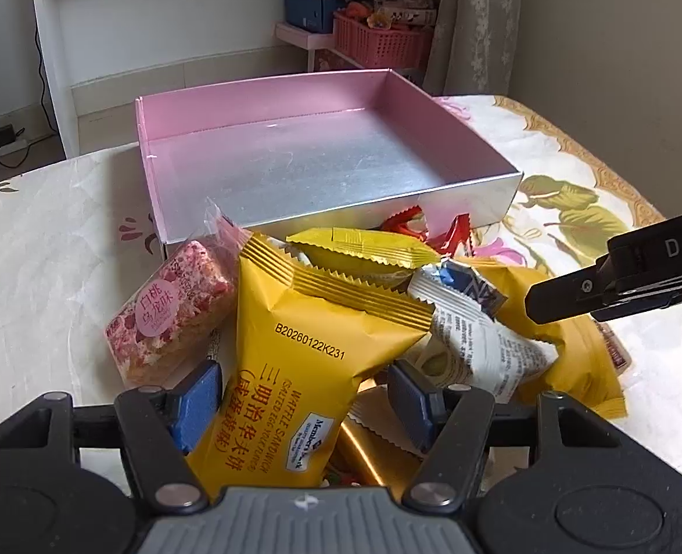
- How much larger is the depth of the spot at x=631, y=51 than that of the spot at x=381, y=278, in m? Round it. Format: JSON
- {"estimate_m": 0.50}
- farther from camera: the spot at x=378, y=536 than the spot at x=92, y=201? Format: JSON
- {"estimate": false}
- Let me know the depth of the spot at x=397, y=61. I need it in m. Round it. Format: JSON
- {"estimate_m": 0.95}
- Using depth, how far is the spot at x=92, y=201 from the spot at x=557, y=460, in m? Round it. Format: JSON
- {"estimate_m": 0.33}
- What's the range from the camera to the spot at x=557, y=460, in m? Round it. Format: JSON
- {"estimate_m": 0.07}
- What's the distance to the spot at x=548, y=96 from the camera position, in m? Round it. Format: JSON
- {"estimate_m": 0.93}
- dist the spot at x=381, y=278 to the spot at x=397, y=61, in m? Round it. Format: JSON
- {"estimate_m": 0.94}
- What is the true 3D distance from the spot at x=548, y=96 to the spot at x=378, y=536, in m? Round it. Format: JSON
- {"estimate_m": 1.13}
